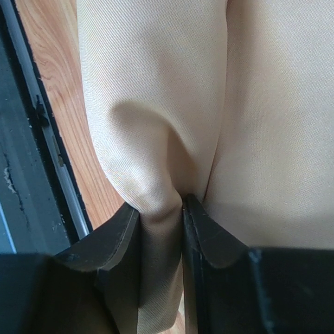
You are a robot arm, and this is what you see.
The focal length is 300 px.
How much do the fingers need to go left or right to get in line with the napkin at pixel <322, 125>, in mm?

Best guess: 59 mm to the right.

